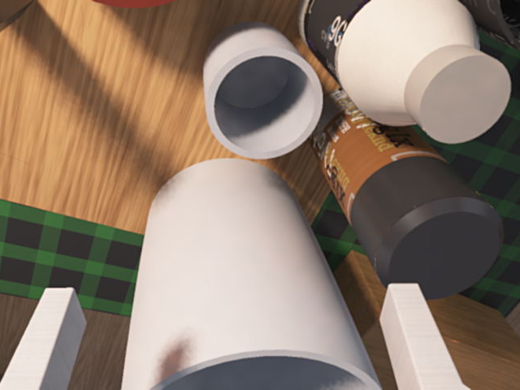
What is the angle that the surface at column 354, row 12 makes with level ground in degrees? 90°
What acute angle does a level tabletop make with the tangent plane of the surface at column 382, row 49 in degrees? 63°
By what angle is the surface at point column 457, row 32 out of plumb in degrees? 27°
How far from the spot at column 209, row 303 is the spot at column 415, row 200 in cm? 9.1 centimetres
